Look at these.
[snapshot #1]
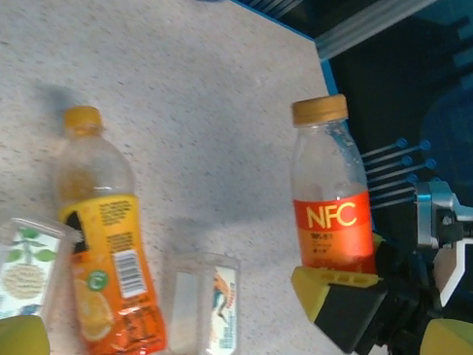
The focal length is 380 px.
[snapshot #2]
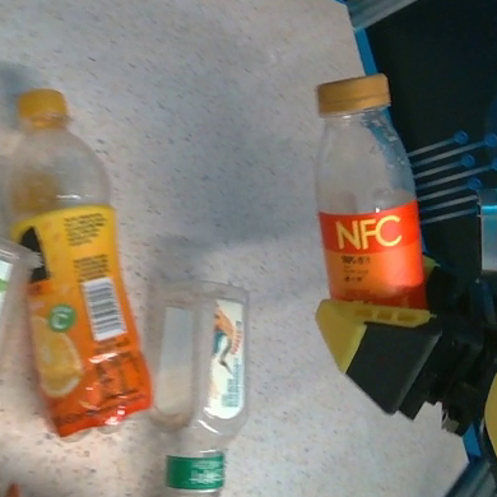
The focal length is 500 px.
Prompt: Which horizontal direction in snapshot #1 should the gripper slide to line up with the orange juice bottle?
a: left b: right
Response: a

